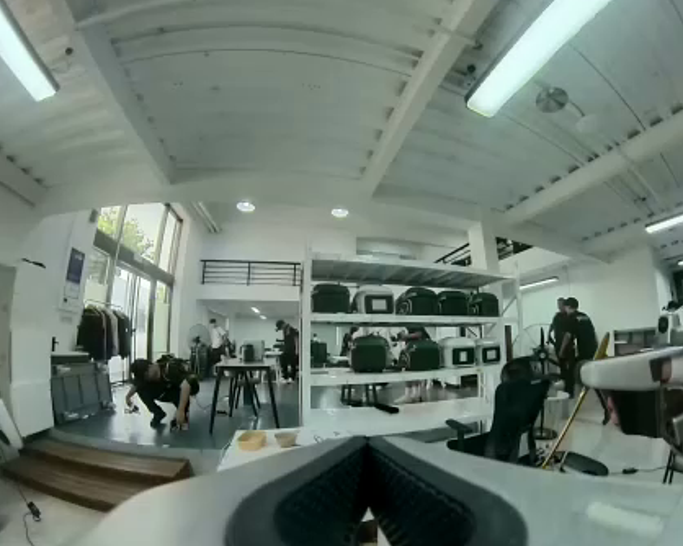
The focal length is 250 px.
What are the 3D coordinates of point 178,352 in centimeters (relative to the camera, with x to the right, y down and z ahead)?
(-407.7, 183.0, 535.8)

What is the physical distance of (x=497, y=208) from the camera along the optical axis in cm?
274.1

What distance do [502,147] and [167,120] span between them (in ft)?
8.824

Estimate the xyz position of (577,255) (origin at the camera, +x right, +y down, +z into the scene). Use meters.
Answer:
(3.988, -0.456, 3.190)

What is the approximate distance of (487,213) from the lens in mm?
2721

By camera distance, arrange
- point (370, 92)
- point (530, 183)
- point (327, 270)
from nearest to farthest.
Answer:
point (370, 92)
point (327, 270)
point (530, 183)

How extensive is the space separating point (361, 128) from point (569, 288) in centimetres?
550.3

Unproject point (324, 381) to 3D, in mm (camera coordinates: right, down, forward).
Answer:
(-118, 691, 1471)

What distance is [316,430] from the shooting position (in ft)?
3.907

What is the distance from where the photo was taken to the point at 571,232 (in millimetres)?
2979

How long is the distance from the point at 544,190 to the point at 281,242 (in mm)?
6476

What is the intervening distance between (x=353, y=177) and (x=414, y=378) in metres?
1.946

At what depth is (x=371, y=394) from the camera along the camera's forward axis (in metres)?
3.467

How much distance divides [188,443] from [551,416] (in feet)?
13.366

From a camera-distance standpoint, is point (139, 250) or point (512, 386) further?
point (139, 250)

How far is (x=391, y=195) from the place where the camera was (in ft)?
8.122

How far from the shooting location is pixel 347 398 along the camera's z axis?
3296mm

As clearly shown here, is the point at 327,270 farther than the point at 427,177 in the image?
No

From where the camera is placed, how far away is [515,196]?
2459mm

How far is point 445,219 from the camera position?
264.8 centimetres

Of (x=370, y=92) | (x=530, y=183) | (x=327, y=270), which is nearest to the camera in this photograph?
(x=370, y=92)

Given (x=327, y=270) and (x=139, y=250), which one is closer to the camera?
(x=327, y=270)

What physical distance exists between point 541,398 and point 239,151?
2.948 metres
